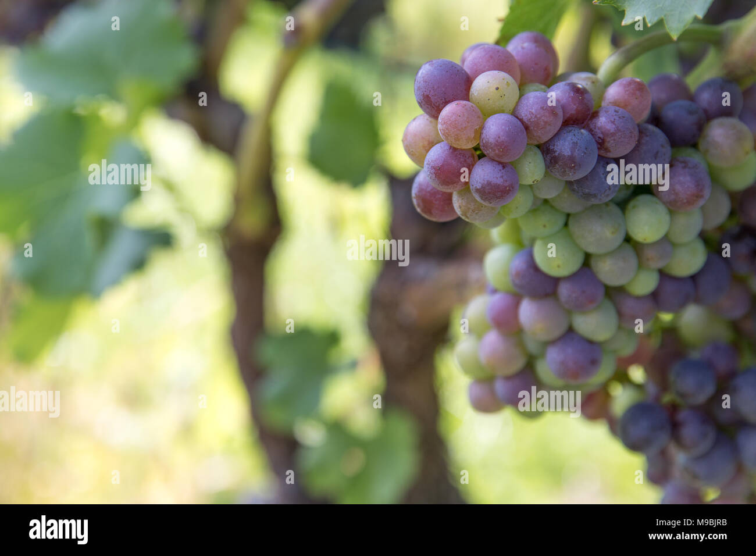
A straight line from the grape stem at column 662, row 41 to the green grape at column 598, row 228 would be 5.3 cm long.
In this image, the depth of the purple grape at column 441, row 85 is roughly 21.8 cm.
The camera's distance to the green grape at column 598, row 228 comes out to 23.8 cm.
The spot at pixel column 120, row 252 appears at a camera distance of 47.9 cm.
